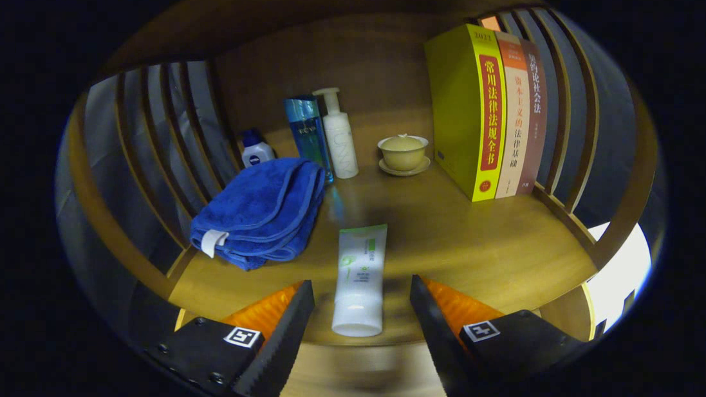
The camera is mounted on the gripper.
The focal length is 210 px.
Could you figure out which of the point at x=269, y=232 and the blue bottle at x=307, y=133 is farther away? blue bottle at x=307, y=133
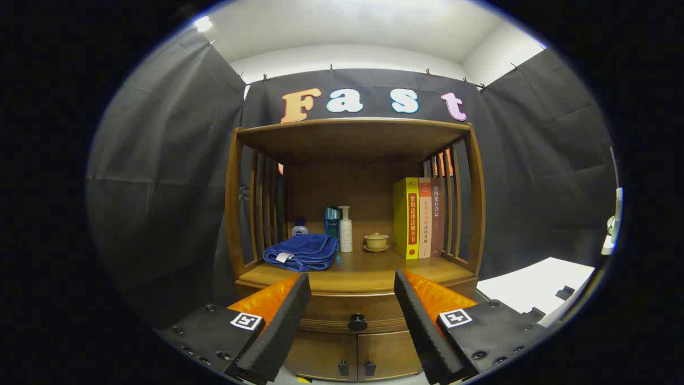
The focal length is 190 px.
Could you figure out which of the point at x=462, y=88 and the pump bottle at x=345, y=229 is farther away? point at x=462, y=88
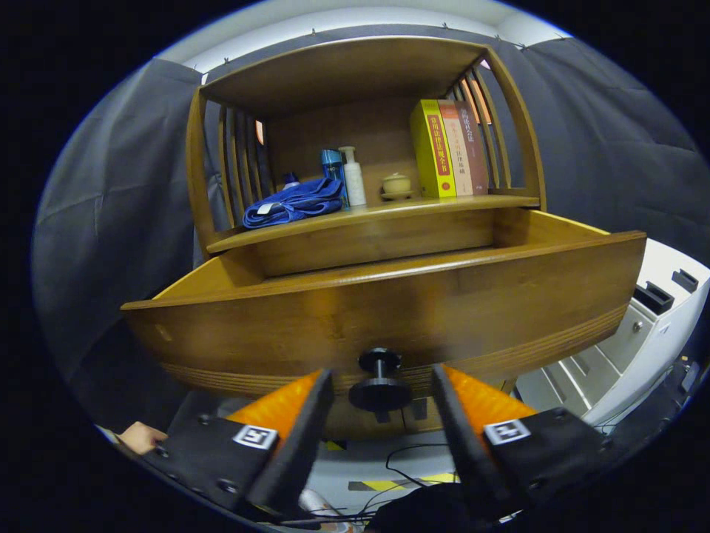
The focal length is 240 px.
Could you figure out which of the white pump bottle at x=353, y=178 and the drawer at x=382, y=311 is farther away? white pump bottle
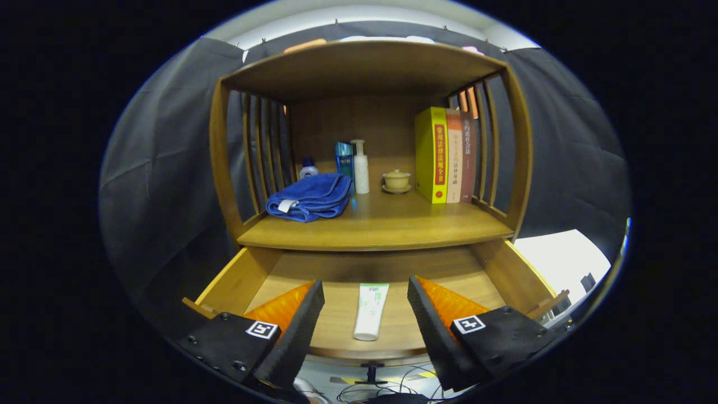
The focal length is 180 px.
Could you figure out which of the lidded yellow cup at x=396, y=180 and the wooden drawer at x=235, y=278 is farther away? lidded yellow cup
